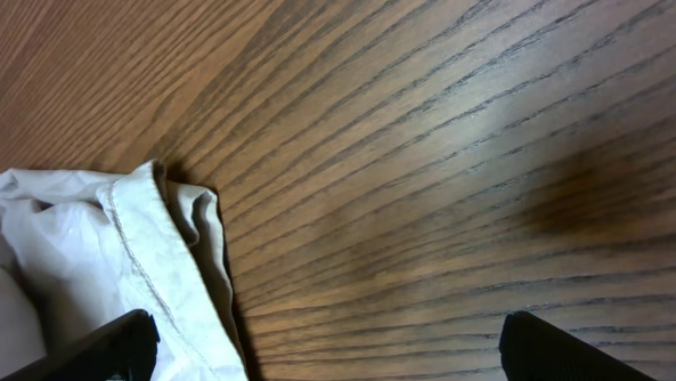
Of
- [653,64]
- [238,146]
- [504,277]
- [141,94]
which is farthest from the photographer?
[141,94]

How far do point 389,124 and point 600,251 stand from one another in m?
0.08

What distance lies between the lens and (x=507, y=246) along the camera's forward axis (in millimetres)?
130

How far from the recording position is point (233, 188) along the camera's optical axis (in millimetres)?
181

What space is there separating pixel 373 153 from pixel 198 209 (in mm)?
97

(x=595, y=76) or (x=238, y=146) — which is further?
(x=238, y=146)

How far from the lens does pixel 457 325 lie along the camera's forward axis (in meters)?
0.14

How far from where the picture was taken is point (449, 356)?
0.14 meters

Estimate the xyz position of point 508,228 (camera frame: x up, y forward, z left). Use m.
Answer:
(-0.013, 0.129, -0.059)

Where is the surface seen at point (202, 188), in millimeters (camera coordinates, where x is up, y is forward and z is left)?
(1, 185, 69)

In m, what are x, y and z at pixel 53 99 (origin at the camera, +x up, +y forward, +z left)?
(0.060, 0.239, 0.190)

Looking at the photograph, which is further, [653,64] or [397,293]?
[397,293]

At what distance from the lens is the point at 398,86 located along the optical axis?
0.14 metres

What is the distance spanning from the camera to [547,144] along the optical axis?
0.12 meters

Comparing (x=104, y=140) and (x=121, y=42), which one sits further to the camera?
(x=104, y=140)

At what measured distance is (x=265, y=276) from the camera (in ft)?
0.59

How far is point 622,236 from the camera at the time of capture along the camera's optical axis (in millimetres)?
115

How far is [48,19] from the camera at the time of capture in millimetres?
228

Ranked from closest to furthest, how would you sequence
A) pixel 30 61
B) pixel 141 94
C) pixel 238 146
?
1. pixel 238 146
2. pixel 141 94
3. pixel 30 61

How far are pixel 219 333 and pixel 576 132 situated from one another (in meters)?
0.17

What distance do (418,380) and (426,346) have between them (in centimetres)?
1.7

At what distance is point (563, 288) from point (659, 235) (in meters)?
0.03

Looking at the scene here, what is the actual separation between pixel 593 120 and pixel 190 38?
171 millimetres
